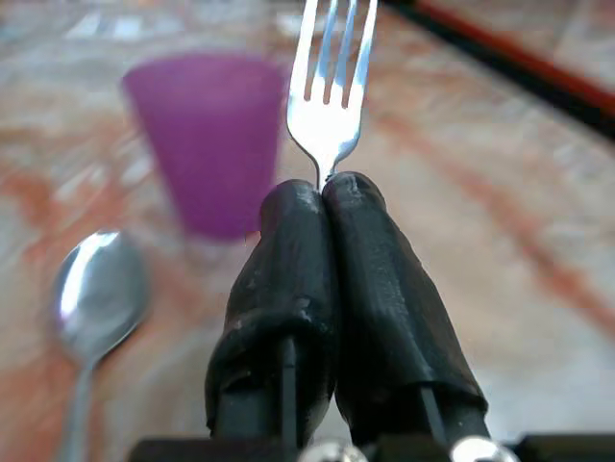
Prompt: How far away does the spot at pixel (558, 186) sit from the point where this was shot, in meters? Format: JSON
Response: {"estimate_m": 0.273}

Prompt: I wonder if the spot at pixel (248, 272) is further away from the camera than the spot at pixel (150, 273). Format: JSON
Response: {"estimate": false}

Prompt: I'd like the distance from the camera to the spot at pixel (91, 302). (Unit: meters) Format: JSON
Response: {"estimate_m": 0.160}

